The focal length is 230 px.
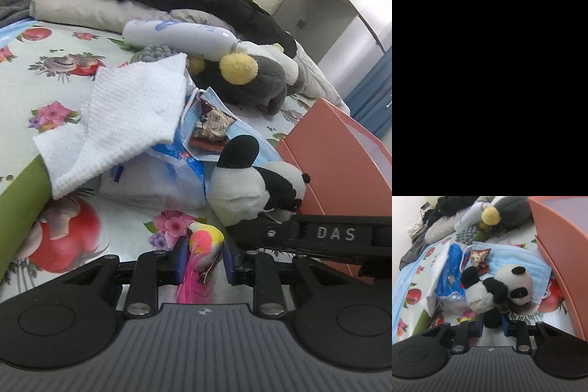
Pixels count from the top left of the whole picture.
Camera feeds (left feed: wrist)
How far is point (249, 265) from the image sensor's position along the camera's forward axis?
97 mm

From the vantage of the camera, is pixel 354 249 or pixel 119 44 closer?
pixel 354 249

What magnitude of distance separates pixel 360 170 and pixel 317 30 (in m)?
2.161

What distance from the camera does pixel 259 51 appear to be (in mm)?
322

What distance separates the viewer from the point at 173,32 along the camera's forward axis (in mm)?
295

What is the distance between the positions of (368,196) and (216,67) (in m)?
0.289

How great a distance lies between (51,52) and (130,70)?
0.228 m

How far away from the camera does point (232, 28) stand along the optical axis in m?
0.456

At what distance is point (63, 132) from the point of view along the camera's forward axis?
0.501 ft

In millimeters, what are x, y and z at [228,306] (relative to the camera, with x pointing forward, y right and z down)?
(61, 9, 33)

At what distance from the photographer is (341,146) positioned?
0.230 metres

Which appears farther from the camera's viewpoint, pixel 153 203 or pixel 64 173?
pixel 153 203

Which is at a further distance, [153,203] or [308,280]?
[153,203]

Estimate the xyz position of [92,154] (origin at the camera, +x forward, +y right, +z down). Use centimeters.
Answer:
(14.9, -7.5, -2.9)

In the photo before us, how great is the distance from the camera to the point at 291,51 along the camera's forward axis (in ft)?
1.633

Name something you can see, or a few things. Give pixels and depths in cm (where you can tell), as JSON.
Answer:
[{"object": "small bird toy", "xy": [203, 246], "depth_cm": 14.8}, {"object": "grey plush", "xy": [254, 83], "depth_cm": 30.6}, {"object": "bedsheet", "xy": [10, 126]}, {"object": "white plastic bag", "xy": [158, 183], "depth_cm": 18.0}, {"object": "white waffle cloth", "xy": [128, 120], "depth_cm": 15.0}]

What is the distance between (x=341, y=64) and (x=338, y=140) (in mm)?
2102

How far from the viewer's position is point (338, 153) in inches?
9.19
